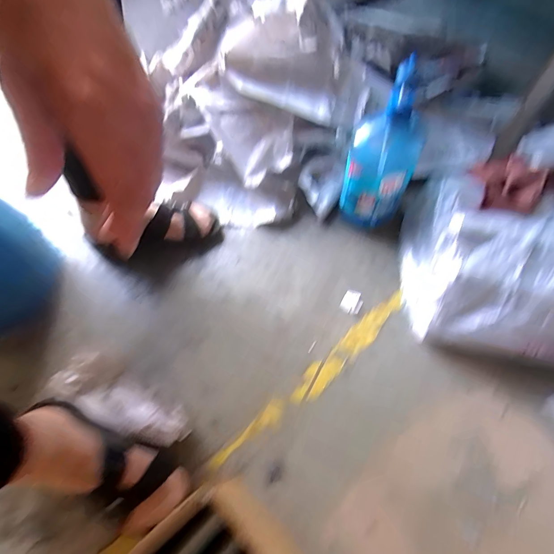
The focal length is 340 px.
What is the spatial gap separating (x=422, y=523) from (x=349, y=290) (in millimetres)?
327

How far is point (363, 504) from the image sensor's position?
1.445ft

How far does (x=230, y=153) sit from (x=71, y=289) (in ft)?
1.247

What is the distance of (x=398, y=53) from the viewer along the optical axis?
2.369 feet

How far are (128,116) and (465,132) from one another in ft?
2.213

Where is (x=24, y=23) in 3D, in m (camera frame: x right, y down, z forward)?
(-0.113, -0.114, 0.151)

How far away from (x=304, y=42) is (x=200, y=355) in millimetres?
578

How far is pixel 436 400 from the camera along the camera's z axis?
476 mm

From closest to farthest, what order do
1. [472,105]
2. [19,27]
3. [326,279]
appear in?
[19,27] < [326,279] < [472,105]

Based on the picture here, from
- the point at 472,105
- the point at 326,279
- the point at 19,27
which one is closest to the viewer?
the point at 19,27

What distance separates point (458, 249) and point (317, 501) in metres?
0.385

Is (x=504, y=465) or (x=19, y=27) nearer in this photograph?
(x=19, y=27)

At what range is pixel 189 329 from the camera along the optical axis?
546mm

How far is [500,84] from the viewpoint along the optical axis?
2.360 ft

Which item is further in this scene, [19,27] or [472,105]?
[472,105]

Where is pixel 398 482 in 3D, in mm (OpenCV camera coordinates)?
(163, 275, 449)

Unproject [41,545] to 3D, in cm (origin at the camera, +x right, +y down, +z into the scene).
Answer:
(-29.3, 33.4, 41.8)

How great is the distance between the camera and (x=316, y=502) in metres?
0.442

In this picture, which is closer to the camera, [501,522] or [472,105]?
[501,522]

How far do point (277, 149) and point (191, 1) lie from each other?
78.8 centimetres

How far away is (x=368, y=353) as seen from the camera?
518 mm

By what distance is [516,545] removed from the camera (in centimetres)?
39.6

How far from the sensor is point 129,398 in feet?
1.575
